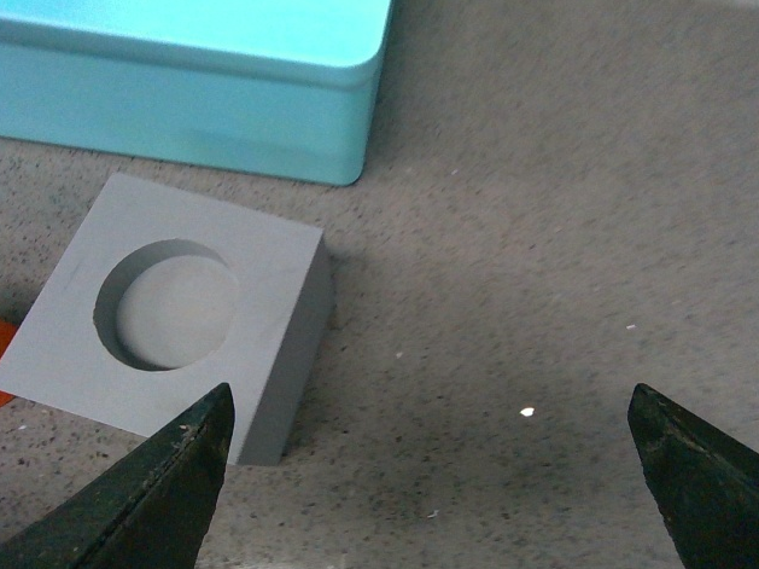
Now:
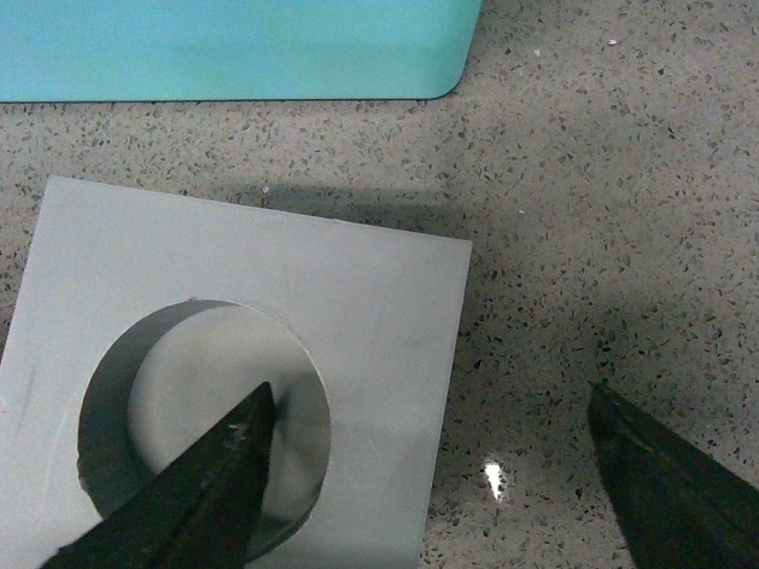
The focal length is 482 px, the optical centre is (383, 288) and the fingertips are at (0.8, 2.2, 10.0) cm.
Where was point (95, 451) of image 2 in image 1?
[103, 314]
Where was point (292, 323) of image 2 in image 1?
[227, 255]
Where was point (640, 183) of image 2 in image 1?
[458, 252]
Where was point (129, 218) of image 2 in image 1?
[151, 197]
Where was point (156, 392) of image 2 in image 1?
[140, 294]
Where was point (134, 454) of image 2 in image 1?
[117, 330]
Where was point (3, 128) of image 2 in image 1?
[50, 161]
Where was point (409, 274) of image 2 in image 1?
[290, 241]
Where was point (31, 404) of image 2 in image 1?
[75, 278]
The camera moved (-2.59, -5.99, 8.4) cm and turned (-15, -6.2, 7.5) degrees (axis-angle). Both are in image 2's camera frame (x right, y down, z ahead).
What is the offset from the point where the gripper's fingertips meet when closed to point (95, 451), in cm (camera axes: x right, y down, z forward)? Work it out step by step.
Match in image 1: (103, 314)
Lens distortion: small
Corrected for the turn = (103, 314) rotated by (15, 6.2, -7.5) degrees = (164, 221)
Disparity in y = 221 - 451 = -230 px
Pixels from centre = 221 - 288 = -67 px
Depth = (focal length * move down - pixels from centre * move ahead) / disparity = (482 * (-5.99) - (-67) * 8.4) / (-230) = (-2887.18 - (-562.8)) / (-230) = -2324.38 / (-230) = 10.1 cm
Right of the camera = (x - centre x) * depth / focal length = (95 - 383) * 10.1 / 482 = -6.0 cm
Down from the camera = (y - centre y) * depth / focal length = (451 - 288) * 10.1 / 482 = 3.4 cm
From the fingertips = (right, down, depth) - fingertips = (-6.0, 3.4, 10.1) - (0.8, 2.2, 10.0) = (-6.8, 1.2, 0.1) cm
Would the fingertips close on that exact spot? no
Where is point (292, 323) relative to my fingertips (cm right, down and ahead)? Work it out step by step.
Match in image 1: (227, 255)
Lens distortion: small
Corrected for the turn = (227, 255) rotated by (15, 6.2, -7.5) degrees = (266, 144)
Disparity in y = 144 - 323 = -179 px
Pixels from centre = 144 - 288 = -144 px
Depth = (focal length * move down - pixels from centre * move ahead) / disparity = (482 * (-5.99) - (-144) * 8.4) / (-179) = (-2887.18 - (-1209.6)) / (-179) = -1677.58 / (-179) = 9.4 cm
Right of the camera = (x - centre x) * depth / focal length = (292 - 383) * 9.4 / 482 = -1.8 cm
Down from the camera = (y - centre y) * depth / focal length = (323 - 288) * 9.4 / 482 = 0.7 cm
From the fingertips = (right, down, depth) - fingertips = (-1.8, 0.7, 9.4) - (0.8, 2.2, 10.0) = (-2.6, -1.5, -0.6) cm
Would the fingertips close on that exact spot? maybe
